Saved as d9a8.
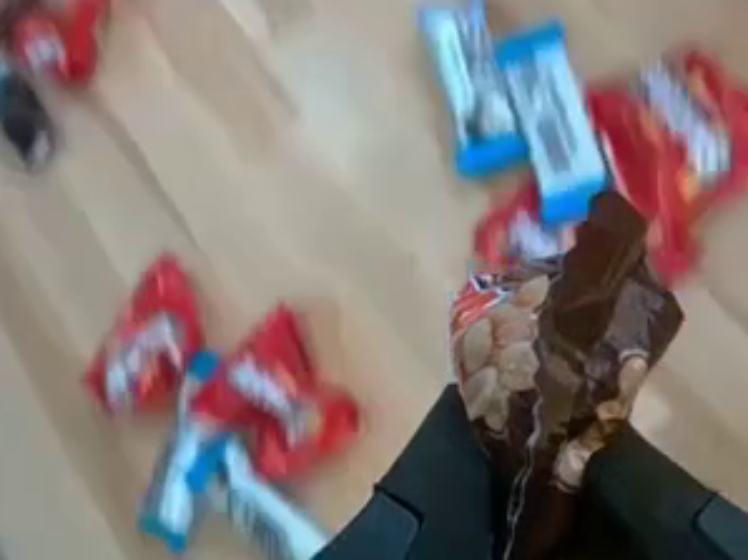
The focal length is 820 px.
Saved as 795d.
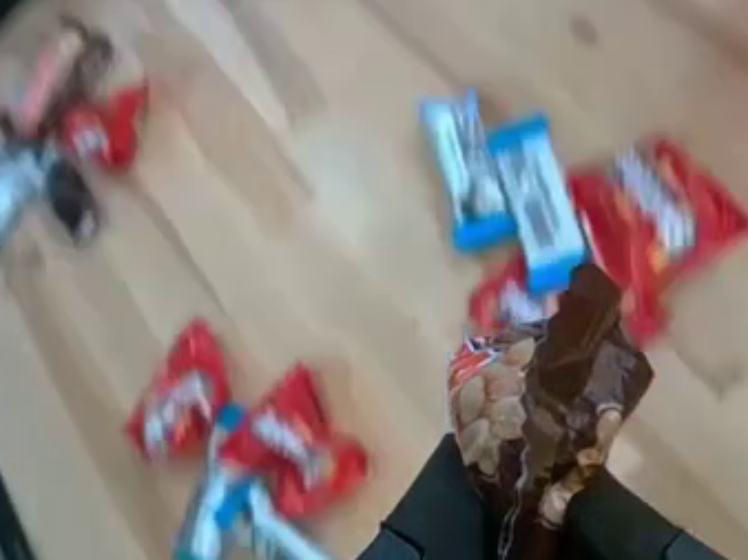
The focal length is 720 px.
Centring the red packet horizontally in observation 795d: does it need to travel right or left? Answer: right
